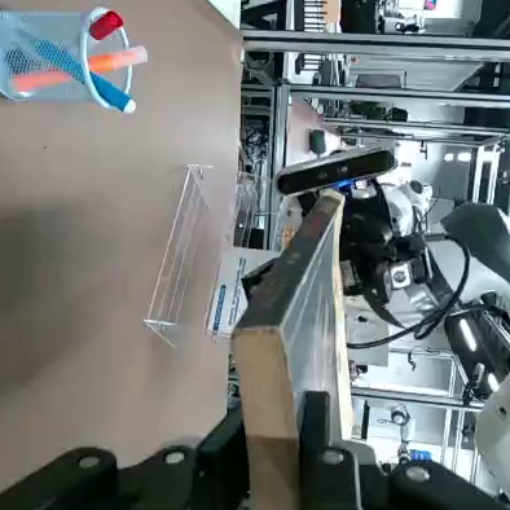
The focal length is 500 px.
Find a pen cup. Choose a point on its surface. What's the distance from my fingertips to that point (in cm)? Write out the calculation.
Where the fingertips would meet: pixel (283, 417), depth: about 15.6 cm
Pen cup: pixel (25, 43), depth: about 45.7 cm
Ahead = object depth - fingertip depth = 45.7 - 15.6 = 30.1 cm
Right of the fingertips: about -25.4 cm
Down from the fingertips: about -24.5 cm
Total distance = sqrt(ahead^2 + right^2 + down^2) = sqrt(30.1^2 + (-25.4)^2 + (-24.5)^2) = 46.4 cm
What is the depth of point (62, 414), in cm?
61.4
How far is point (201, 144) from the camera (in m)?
1.013
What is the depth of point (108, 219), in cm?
68.1
